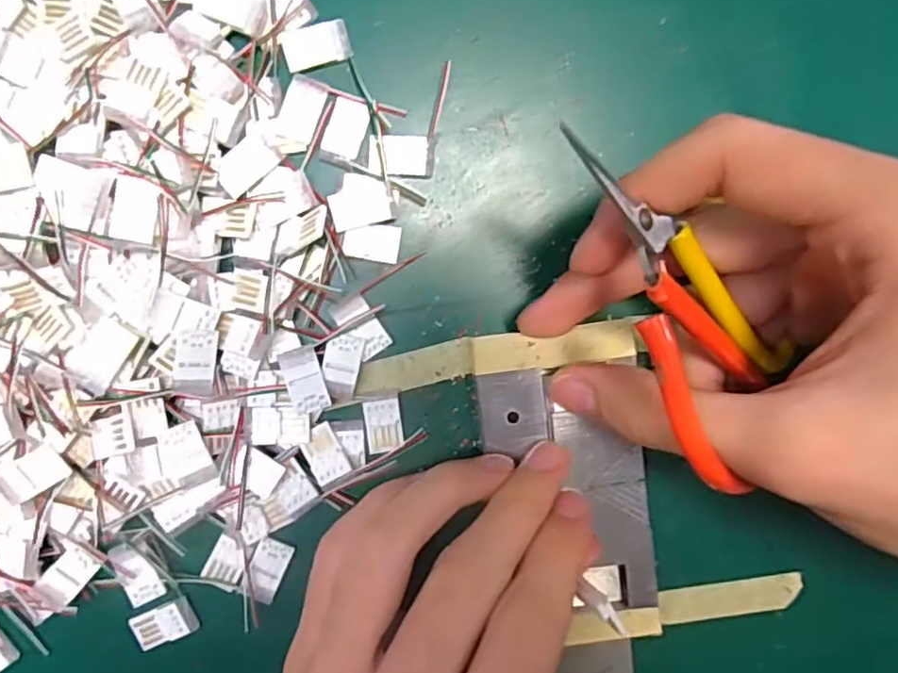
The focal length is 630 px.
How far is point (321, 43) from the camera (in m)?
0.19
